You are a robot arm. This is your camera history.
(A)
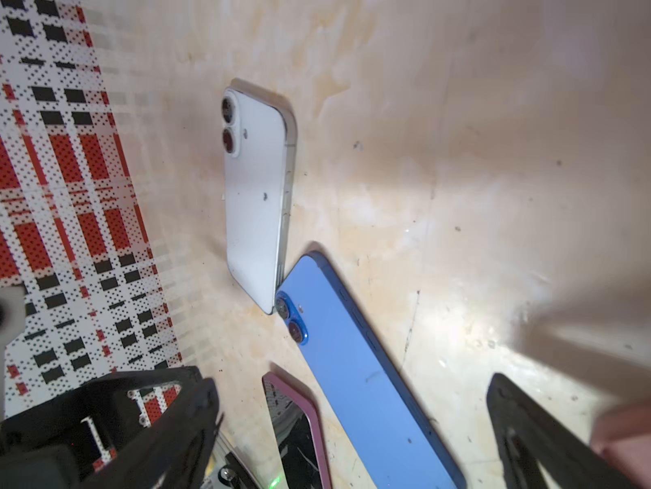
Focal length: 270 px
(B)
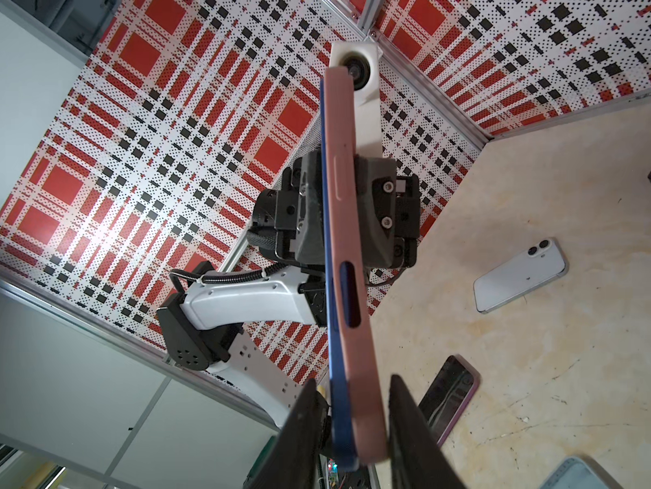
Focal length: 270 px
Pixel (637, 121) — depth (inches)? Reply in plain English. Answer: It's roughly 14.5 inches from the lens.
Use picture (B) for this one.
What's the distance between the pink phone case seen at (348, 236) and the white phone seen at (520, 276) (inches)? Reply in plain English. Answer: Approximately 17.2 inches.
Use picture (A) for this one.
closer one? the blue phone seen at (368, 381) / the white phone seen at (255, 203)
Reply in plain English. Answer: That would be the blue phone.
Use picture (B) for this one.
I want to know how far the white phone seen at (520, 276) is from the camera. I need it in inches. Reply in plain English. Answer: I'd estimate 16.0 inches.
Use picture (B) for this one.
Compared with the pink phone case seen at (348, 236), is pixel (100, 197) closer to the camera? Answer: No
